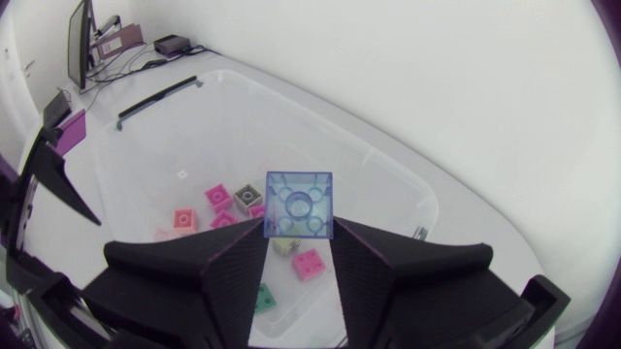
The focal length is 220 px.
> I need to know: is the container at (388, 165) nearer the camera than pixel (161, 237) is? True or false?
True
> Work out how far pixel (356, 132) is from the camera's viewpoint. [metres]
0.461
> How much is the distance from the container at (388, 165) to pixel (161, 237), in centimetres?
31.6
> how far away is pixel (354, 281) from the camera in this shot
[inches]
2.6
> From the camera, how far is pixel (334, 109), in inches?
20.3
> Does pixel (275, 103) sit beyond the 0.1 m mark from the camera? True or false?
True
